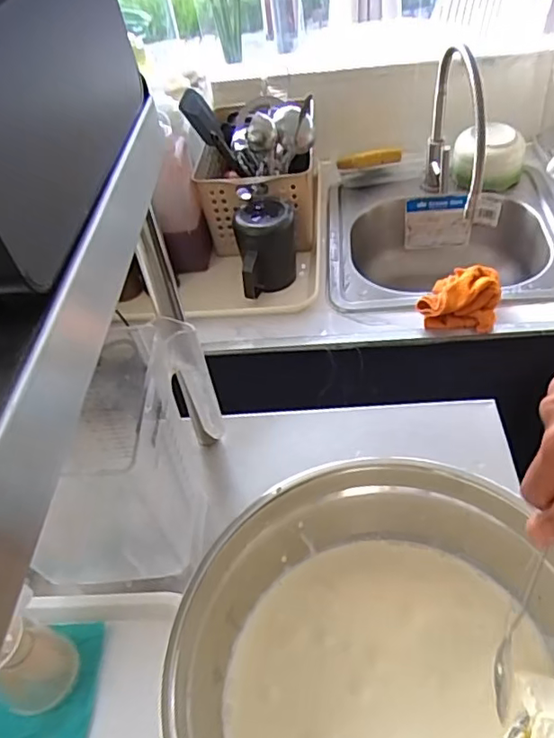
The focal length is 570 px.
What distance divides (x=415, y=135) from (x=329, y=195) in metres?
0.21

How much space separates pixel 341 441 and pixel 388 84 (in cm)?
66.5

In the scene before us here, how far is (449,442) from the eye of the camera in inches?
23.55

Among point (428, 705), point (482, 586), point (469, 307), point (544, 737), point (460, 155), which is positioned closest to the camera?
point (544, 737)

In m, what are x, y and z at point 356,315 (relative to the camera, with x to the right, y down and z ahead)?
(0.111, -0.075, 0.794)

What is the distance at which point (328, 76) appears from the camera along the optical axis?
3.116 feet

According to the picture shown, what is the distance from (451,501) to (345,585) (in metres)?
0.11

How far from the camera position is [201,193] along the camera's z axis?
2.746ft

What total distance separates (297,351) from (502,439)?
0.29 m

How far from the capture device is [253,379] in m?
0.79

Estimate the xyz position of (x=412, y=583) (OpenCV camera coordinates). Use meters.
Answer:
(0.108, 0.171, 0.448)

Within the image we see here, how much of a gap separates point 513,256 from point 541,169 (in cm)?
16.0

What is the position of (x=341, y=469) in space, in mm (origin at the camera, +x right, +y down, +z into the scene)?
(48, 75, 425)

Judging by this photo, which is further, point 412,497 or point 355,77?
point 355,77

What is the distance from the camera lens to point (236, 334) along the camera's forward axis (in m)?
0.80

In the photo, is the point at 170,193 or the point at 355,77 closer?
the point at 170,193

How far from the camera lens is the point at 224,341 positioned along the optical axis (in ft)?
2.60

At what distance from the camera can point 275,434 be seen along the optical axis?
649 mm

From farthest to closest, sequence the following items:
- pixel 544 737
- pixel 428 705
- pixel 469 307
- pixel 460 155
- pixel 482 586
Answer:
pixel 460 155
pixel 469 307
pixel 482 586
pixel 428 705
pixel 544 737

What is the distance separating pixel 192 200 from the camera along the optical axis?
32.36 inches

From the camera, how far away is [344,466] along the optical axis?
1.396 feet

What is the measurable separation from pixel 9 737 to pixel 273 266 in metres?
0.60

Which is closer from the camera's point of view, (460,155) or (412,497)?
(412,497)
